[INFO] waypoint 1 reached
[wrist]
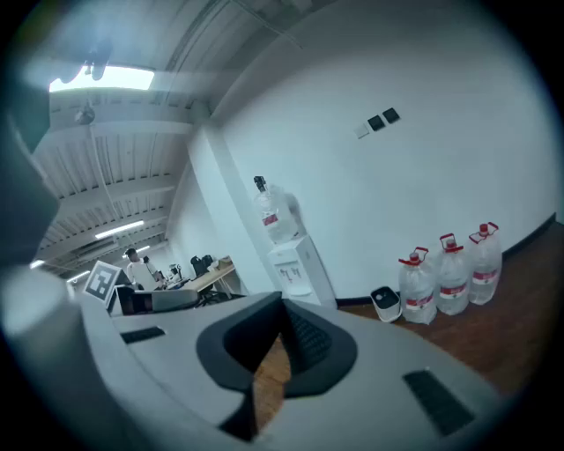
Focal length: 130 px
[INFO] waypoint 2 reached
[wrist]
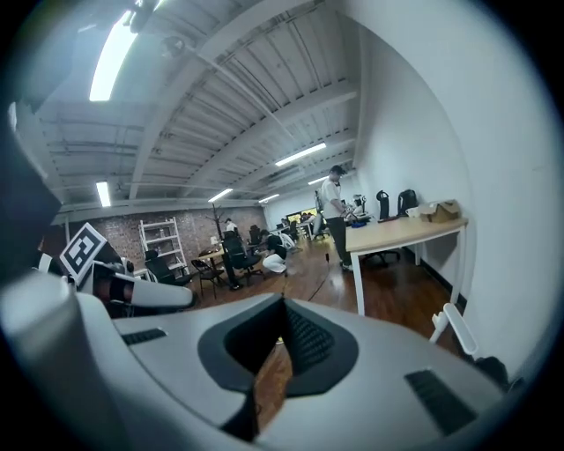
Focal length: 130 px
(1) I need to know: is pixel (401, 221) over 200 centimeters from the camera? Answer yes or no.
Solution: No.
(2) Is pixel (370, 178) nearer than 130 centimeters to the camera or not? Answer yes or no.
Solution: No.
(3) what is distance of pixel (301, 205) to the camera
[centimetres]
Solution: 550
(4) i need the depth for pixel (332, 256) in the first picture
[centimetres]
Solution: 113
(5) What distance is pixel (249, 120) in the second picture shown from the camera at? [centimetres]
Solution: 211
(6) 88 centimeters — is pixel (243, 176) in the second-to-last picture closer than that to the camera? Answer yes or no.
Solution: No.
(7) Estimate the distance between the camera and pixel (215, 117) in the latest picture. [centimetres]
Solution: 178
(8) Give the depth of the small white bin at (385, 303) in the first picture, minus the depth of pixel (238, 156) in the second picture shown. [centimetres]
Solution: -245
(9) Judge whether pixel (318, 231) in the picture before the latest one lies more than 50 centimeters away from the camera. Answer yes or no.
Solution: Yes.
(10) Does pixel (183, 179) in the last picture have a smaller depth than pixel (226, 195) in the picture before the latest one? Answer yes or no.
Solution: No.
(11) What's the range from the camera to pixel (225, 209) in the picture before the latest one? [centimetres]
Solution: 137
